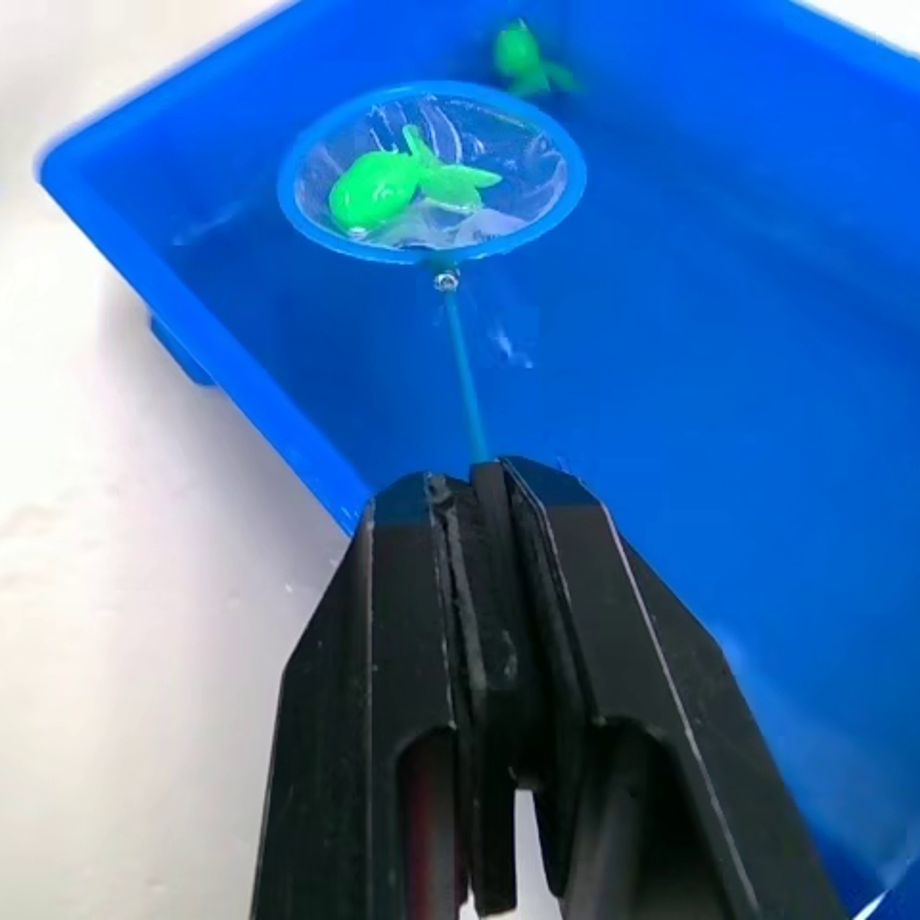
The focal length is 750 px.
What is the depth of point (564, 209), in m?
0.19
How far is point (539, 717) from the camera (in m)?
0.06
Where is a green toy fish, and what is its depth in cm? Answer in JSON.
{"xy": [520, 62], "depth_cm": 27.0}
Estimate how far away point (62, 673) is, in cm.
22.3
